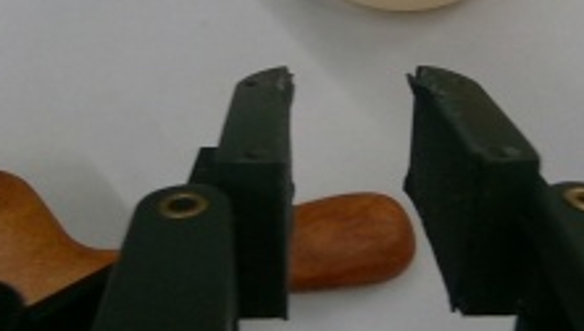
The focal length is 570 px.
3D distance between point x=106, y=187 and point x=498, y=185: 16.0cm
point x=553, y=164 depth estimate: 20.5cm
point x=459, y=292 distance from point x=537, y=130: 14.4cm
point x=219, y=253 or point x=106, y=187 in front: point x=219, y=253
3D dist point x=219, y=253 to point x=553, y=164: 17.3cm
